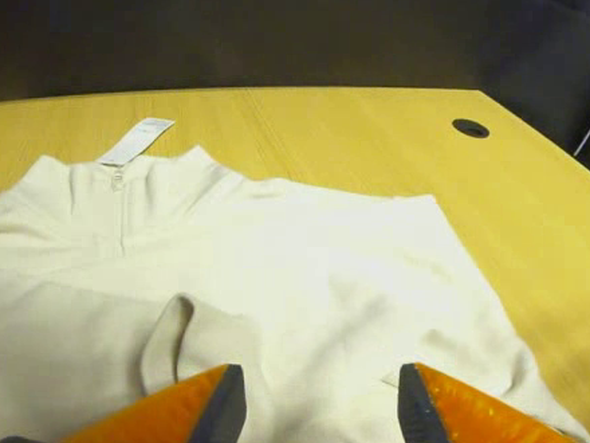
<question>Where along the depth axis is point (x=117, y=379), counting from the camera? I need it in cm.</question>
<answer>The depth of point (x=117, y=379) is 20.4 centimetres.</answer>
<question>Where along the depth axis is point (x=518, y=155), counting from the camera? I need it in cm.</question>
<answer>The depth of point (x=518, y=155) is 50.7 centimetres.</answer>
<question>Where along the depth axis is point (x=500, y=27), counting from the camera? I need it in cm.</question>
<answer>The depth of point (x=500, y=27) is 51.6 centimetres.</answer>
